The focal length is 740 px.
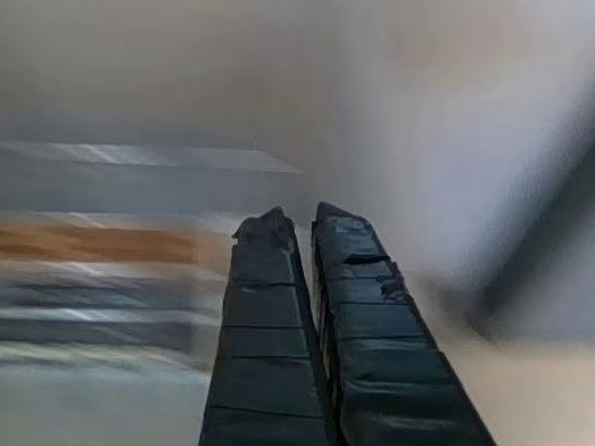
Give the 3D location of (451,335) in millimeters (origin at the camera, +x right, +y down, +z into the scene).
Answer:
(249, 186, 1223)

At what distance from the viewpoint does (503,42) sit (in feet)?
2.51

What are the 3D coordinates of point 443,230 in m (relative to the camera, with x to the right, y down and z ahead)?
(0.202, 0.012, 1.056)

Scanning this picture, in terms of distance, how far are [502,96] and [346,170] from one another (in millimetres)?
200

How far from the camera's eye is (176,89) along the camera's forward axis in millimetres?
783

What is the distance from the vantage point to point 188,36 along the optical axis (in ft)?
2.38

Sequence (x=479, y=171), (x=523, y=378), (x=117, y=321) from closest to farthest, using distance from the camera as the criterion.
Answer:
(x=117, y=321)
(x=479, y=171)
(x=523, y=378)

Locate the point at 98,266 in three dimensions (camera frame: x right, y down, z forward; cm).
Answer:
(-18.3, 4.1, 66.5)

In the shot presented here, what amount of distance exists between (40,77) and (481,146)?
0.51m

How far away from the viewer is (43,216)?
2.224ft

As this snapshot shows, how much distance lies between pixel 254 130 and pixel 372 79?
14.7 centimetres

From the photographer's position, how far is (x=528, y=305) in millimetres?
1132

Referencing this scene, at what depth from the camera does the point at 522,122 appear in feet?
2.87

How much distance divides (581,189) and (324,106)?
1.221 feet

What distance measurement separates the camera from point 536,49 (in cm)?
77.9

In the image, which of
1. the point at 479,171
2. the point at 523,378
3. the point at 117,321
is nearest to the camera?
the point at 117,321

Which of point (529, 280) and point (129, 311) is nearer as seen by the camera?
point (129, 311)

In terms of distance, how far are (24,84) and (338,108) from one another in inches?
13.17

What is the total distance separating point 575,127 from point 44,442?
759 mm

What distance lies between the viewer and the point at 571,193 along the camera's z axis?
39.00 inches

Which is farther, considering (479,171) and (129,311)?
(479,171)

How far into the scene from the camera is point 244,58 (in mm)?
756

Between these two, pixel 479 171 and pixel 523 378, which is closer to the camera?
pixel 479 171
